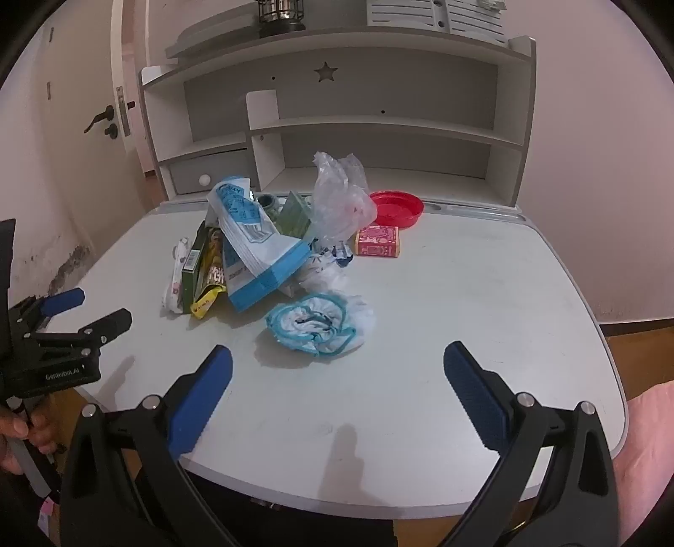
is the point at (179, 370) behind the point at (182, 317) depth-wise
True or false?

False.

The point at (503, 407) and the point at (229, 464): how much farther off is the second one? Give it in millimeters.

70 mm.

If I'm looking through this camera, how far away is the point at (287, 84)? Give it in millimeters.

437 mm.

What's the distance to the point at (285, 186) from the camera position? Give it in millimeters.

473 mm.

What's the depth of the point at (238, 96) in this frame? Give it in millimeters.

460 mm.

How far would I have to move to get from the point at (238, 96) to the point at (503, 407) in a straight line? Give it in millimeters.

671 mm.

